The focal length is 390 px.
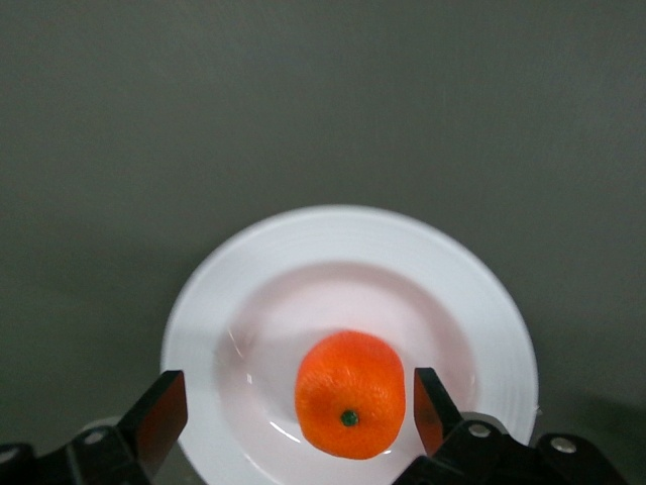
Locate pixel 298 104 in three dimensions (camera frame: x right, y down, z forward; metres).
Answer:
(-0.018, -0.090, 0.248)

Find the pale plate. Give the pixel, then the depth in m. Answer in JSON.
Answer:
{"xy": [303, 253], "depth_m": 0.243}

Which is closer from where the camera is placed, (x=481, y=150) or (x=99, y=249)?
(x=481, y=150)

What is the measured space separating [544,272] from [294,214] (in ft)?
0.533

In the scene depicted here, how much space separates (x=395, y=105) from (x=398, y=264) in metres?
0.097

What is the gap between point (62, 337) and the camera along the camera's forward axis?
293mm

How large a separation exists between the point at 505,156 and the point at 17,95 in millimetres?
325

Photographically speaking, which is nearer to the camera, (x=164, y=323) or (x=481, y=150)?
(x=481, y=150)

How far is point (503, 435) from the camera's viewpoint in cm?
10.4

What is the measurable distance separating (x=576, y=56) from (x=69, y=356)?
398 millimetres

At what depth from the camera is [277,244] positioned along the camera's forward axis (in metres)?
0.243

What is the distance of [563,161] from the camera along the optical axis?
234 millimetres

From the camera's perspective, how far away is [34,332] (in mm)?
295

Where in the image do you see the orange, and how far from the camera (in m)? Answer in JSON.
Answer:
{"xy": [350, 393], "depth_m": 0.211}

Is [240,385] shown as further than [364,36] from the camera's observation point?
Yes

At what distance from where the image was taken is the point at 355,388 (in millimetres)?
212

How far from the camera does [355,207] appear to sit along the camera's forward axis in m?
0.249

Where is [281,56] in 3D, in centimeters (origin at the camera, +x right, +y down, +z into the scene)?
(-2.8, -11.9, 24.4)

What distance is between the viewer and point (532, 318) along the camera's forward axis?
9.95 inches
